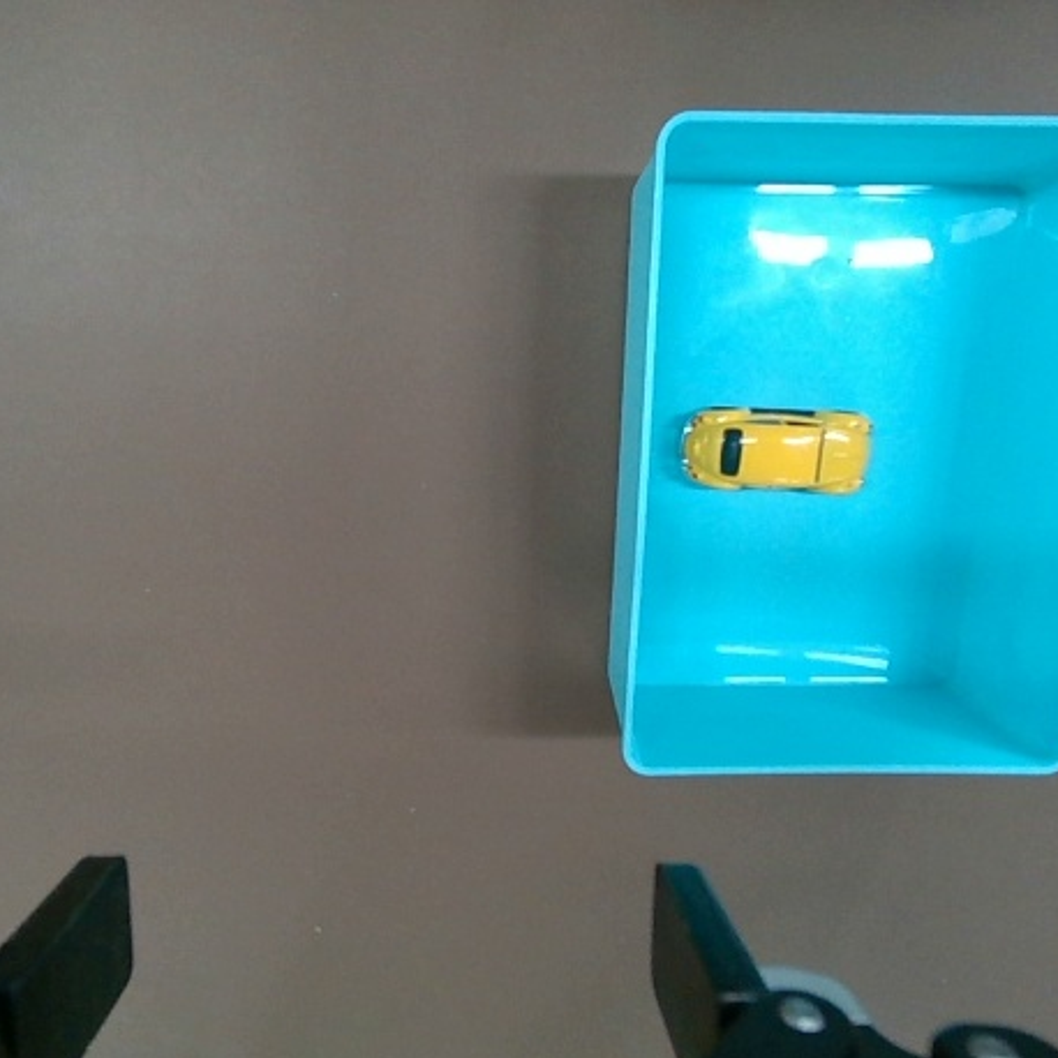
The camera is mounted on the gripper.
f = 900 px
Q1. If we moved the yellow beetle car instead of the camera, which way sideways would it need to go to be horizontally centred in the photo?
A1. left

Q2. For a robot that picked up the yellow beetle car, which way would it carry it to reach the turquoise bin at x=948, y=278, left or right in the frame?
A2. right

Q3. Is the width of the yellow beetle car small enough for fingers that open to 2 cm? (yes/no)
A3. no

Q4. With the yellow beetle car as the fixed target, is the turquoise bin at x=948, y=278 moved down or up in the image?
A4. down

